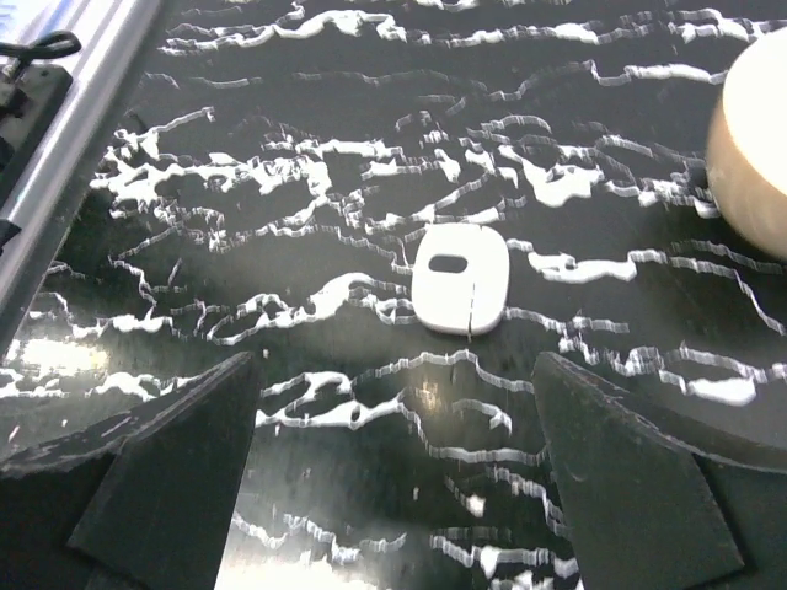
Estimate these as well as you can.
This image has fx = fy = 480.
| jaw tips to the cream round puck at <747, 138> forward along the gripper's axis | 9 cm |
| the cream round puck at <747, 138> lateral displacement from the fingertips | 15 cm to the right |
